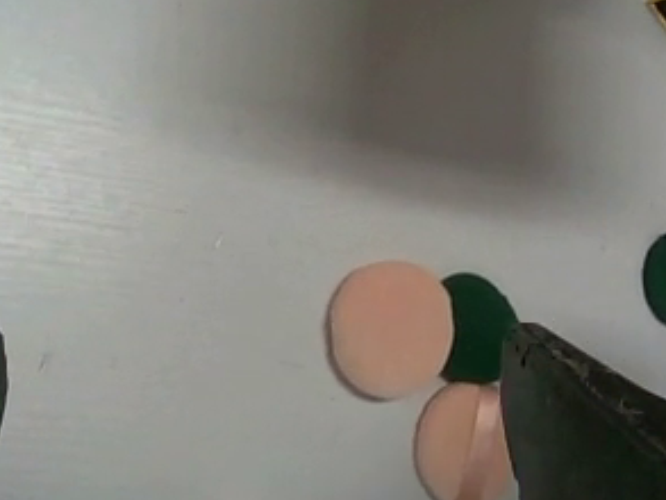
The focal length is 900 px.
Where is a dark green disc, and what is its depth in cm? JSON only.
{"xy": [483, 310], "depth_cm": 41.8}
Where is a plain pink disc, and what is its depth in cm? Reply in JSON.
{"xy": [392, 321], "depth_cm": 38.6}
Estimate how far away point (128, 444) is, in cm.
33.4
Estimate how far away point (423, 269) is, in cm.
40.9
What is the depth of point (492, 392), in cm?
41.3
